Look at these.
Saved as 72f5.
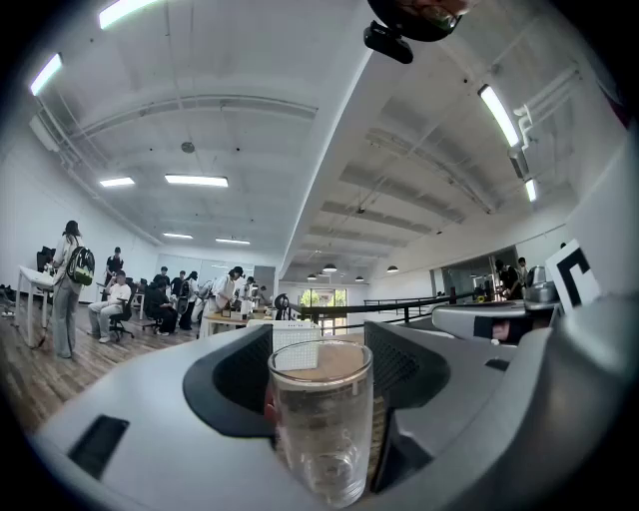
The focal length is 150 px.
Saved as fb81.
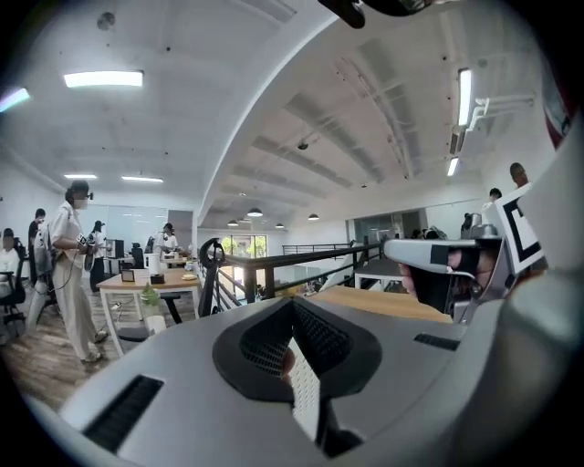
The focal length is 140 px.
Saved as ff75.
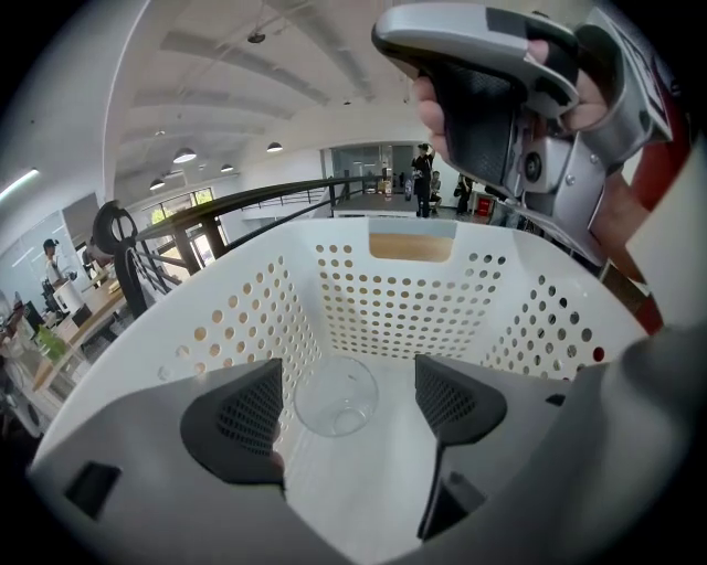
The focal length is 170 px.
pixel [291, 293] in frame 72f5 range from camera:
6.7 m.
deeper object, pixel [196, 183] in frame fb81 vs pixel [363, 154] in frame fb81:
Pixel [196, 183] in frame fb81.
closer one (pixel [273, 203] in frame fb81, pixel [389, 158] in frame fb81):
Pixel [389, 158] in frame fb81.
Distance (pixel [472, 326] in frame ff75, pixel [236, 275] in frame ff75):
0.3 m.
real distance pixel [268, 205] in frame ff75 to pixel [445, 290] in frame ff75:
9.3 m.
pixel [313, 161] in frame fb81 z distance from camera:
4.5 m.
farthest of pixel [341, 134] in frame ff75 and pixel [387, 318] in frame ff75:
Pixel [341, 134] in frame ff75.
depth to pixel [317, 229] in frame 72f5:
6.0 m.
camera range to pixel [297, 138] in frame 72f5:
2.4 m.
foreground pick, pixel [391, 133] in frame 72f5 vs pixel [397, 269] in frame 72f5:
Pixel [391, 133] in frame 72f5.
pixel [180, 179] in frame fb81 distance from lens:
4.2 m.
